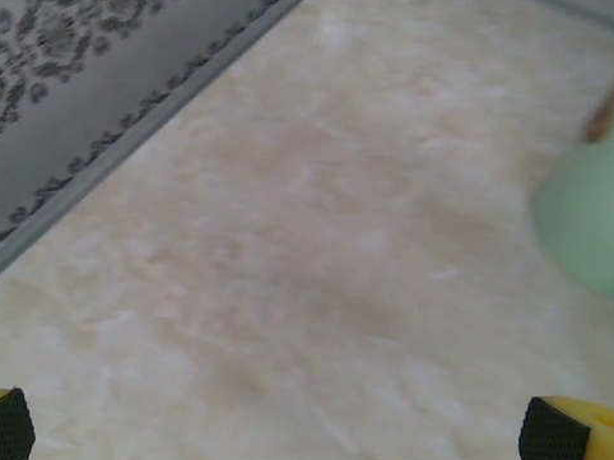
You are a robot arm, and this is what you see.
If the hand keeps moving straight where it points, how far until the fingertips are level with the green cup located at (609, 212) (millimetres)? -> 179 millimetres
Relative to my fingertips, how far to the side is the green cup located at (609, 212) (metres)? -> right: 0.181 metres
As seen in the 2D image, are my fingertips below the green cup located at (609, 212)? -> yes
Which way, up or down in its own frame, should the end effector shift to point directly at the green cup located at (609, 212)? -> down
